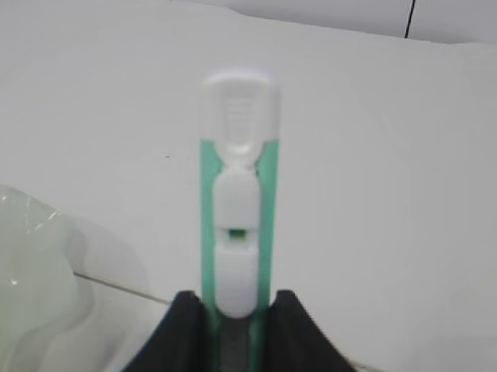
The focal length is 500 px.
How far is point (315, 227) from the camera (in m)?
0.424
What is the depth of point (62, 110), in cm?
57.9
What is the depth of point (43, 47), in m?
0.718
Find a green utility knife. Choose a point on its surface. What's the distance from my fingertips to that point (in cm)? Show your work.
Where the fingertips would meet: at (231, 306), depth ≈ 12.1 cm
Green utility knife: at (240, 98), depth ≈ 9.4 cm
Ahead = object depth − fingertip depth = 9.4 − 12.1 = -2.7 cm
Right of the fingertips ≈ 0.2 cm
Down from the fingertips ≈ -4.5 cm
Total distance = √(ahead² + right² + down²) = √((-2.7)² + 0.2² + (-4.5)²) = 5.3 cm
